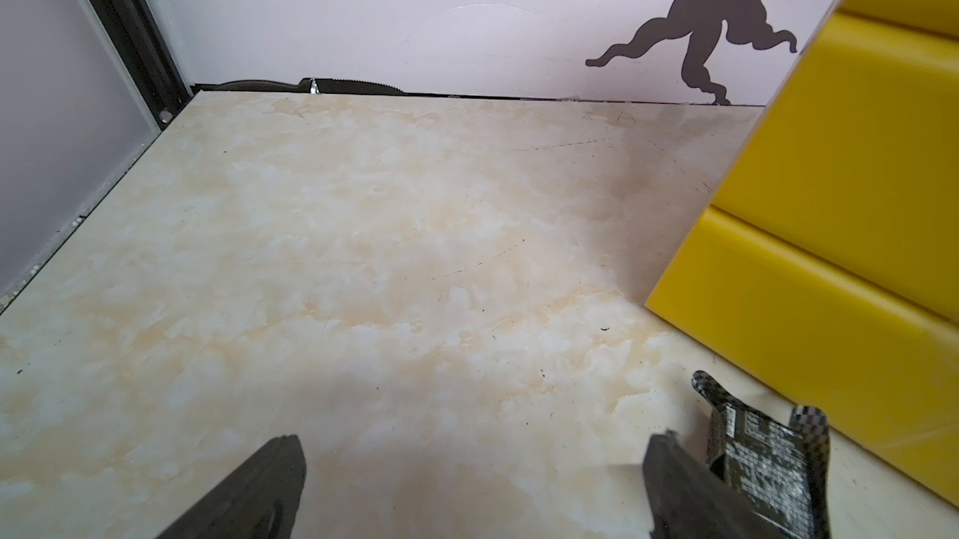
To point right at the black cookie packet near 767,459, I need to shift 13 centimeters to the right and 6 centimeters down.
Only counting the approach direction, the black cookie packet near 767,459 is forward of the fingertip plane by 4 centimeters.
